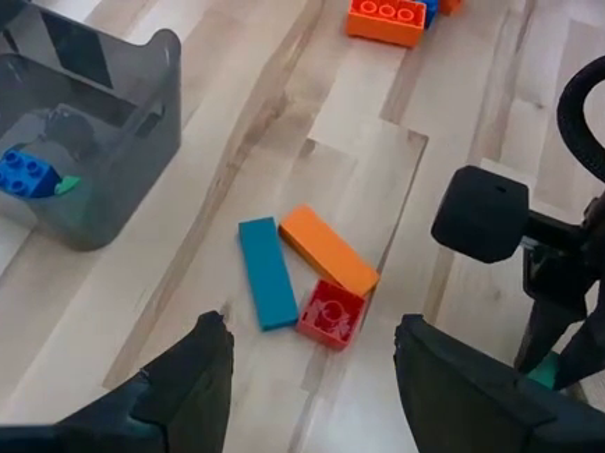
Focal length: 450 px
Operator: Before grasping the red block near x=333, y=308, should you move the gripper right?
1: Yes 2: No
Robot: 1
Operator: For alignment with the long blue block near x=259, y=239, what lateral step should the arm take?
1: left: 2.0 cm 2: right: 2.0 cm
Robot: 1
Operator: Please report the distance between the fingertips and the orange block near x=305, y=232.
1: 63.7 cm 2: 42.9 cm 3: 19.4 cm 4: 28.9 cm
Robot: 3
Operator: how far ahead along the gripper direction is the red block near x=333, y=308
1: 15.3 cm 2: 22.1 cm 3: 31.8 cm 4: 45.7 cm
Robot: 1
